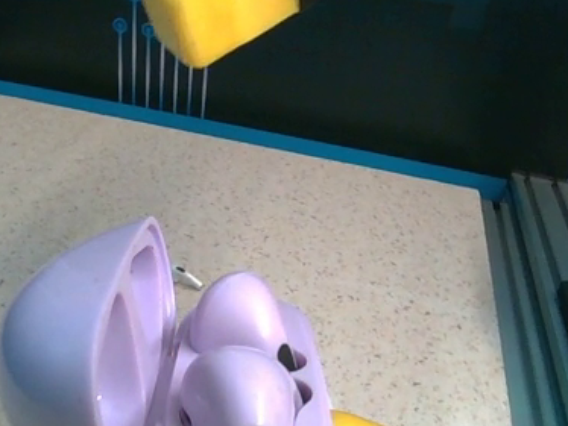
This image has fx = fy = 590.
* **the spot at (381,97) distance to camera:** 67.2 cm.
* **the spot at (403,170) distance to camera:** 67.7 cm.
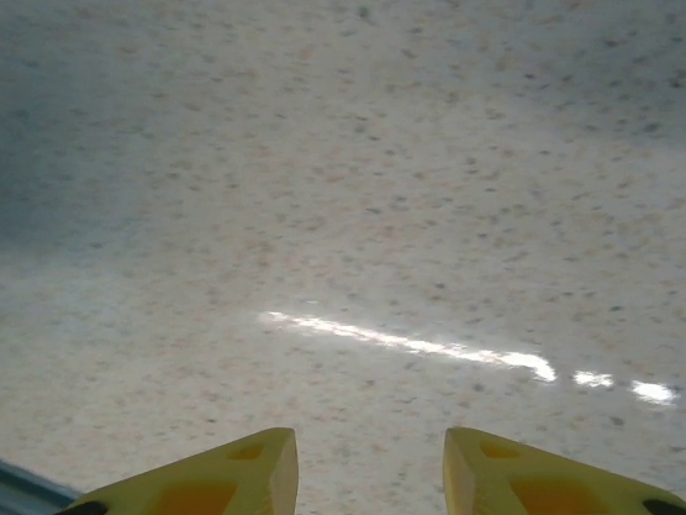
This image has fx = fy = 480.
* **the spot at (252,298) distance to camera:** 22.3 cm.
* **the spot at (270,199) distance to camera:** 20.3 cm.
